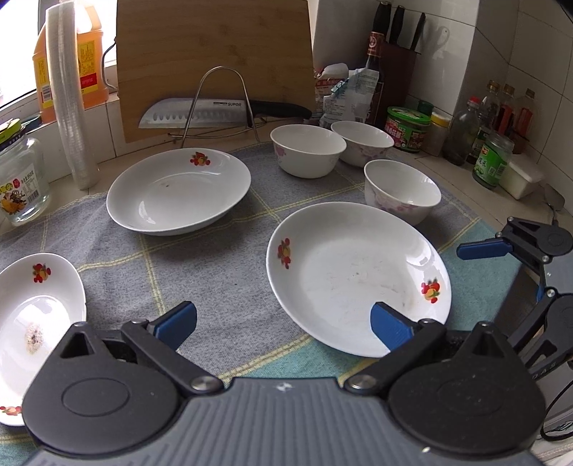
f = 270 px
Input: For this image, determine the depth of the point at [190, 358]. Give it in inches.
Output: About 7.3 inches.
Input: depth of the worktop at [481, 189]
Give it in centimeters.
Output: Approximately 47.3 centimeters.
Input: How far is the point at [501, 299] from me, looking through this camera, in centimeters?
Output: I'd say 25.6 centimeters.
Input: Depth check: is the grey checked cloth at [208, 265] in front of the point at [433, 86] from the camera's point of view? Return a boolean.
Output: true
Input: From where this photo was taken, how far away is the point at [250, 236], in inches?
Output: Somewhere near 11.5 inches.
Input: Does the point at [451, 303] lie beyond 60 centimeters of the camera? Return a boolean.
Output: false
